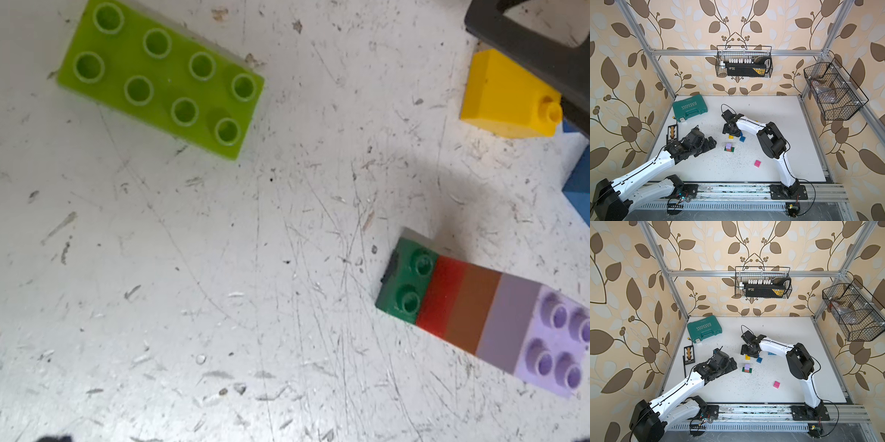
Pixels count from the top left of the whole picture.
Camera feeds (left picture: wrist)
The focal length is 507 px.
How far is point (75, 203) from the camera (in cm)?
17.2
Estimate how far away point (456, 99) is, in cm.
24.0
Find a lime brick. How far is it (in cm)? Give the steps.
Location: (160, 73)
Opposite edges: (144, 121), (182, 33)
Span in the image = √((182 − 144)² + (121 − 33)²) = 96 px
Actual span ≈ 3.1 cm
Depth = focal length × actual span / span in the image = 507 × 3.1 / 96 = 16.4 cm
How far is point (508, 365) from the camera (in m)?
0.17
